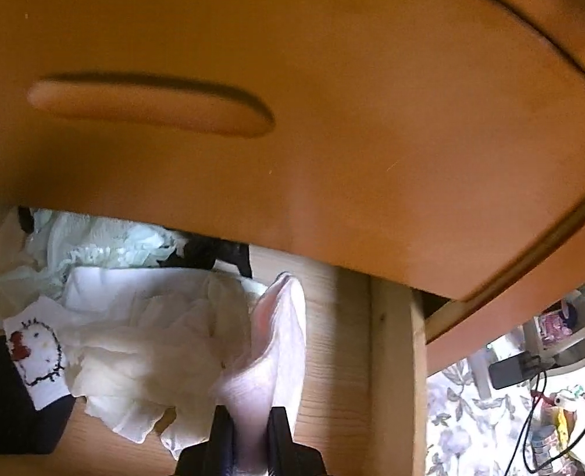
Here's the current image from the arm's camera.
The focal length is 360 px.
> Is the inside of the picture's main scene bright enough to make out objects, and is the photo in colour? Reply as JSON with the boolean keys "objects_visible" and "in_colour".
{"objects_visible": true, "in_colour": true}
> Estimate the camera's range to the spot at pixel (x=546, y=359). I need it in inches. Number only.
21.2
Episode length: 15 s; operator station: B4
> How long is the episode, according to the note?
15 s
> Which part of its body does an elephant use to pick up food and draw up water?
Its trunk
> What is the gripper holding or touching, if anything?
A pale pinkish-white cloth
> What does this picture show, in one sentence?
A dark gripper reaches into an open wooden drawer containing pale, crumpled fabric, beneath an orange-brown panel with an elongated recess.
